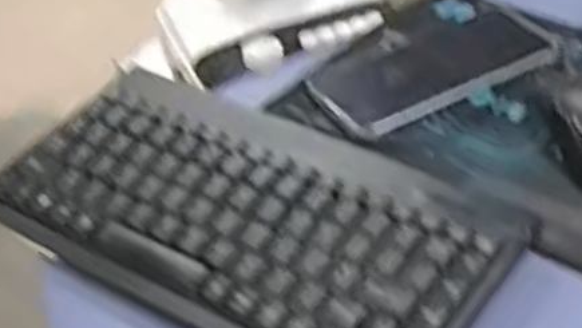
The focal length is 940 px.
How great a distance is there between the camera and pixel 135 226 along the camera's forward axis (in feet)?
1.70

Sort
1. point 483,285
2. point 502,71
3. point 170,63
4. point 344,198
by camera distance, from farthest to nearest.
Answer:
point 170,63 > point 502,71 > point 344,198 > point 483,285

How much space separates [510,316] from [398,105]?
0.18 meters

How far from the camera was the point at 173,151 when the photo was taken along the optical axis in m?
0.56

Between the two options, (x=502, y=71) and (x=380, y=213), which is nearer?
(x=380, y=213)

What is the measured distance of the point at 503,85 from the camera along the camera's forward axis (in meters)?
0.60

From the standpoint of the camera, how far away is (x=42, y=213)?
531mm

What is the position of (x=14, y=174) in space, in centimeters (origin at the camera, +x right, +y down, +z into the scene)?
(-16.0, 0.6, 56.0)

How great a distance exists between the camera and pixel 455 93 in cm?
60.2

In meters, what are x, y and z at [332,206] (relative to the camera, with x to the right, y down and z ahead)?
(0.022, 0.023, 0.500)

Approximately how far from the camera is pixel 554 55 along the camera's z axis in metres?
0.61

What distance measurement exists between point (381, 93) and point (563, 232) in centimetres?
16.1

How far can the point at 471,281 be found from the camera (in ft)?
1.49

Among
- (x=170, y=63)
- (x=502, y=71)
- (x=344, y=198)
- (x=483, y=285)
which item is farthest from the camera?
(x=170, y=63)

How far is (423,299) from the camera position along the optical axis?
0.45 meters

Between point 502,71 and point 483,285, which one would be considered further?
point 502,71

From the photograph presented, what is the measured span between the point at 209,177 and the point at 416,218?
121 millimetres

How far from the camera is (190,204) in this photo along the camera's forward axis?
20.55 inches

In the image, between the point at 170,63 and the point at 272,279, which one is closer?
the point at 272,279

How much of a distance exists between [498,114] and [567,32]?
9.4 cm

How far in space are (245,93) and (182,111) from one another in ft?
0.21

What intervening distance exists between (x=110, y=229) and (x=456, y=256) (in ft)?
0.61

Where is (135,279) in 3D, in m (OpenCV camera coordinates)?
(-0.077, 0.057, 0.476)
